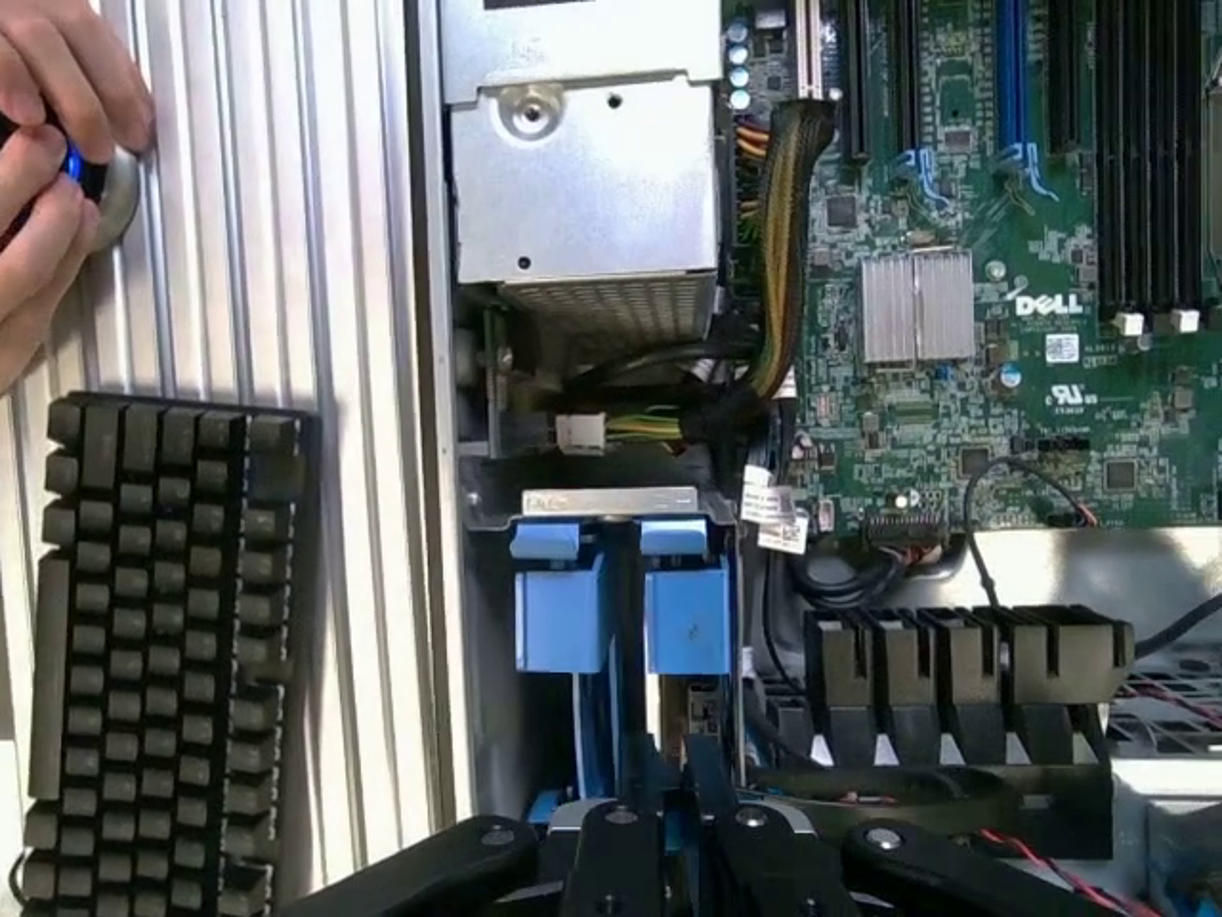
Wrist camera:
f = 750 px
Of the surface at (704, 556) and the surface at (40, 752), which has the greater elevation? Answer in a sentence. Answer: Of the surface at (704, 556) and the surface at (40, 752), the surface at (704, 556) is higher.
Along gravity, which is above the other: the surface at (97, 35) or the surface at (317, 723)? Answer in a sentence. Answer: Of the surface at (97, 35) and the surface at (317, 723), the surface at (97, 35) is higher.
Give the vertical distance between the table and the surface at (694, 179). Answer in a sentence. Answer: The surface at (694, 179) is 6.3 inches above the table.
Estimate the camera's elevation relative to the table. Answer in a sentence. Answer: The lens's height over the table is 13.3 inches.
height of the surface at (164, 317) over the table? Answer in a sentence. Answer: Measured up from the table, the surface at (164, 317) is at 0.0 inches.
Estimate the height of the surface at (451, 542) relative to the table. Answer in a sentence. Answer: The surface at (451, 542) is 6.6 inches above the table.
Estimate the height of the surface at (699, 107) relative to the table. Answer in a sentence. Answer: Measured up from the table, the surface at (699, 107) is at 6.3 inches.
